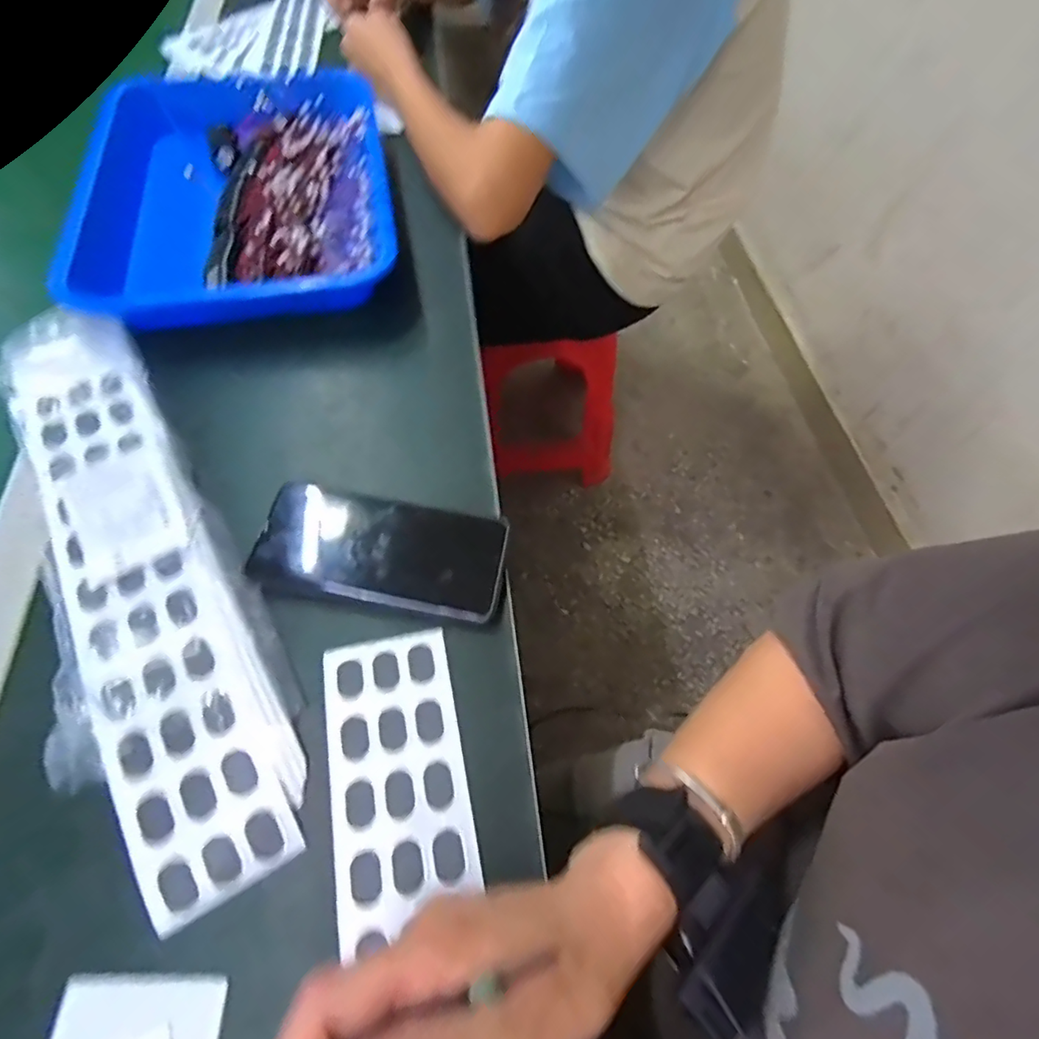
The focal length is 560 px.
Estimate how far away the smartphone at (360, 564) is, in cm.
37.2
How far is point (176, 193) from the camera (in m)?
0.511
